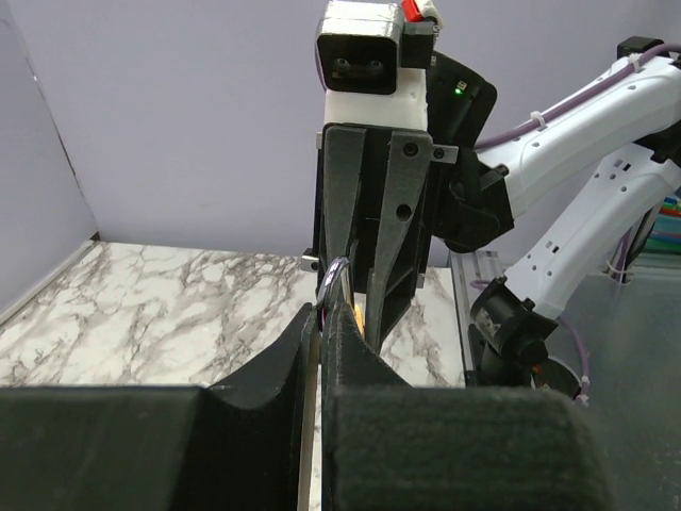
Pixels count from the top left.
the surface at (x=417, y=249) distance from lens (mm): 241
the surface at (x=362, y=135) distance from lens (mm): 219
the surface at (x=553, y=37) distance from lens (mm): 593
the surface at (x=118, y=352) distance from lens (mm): 604
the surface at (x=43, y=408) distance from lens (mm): 32
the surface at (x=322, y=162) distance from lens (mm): 227
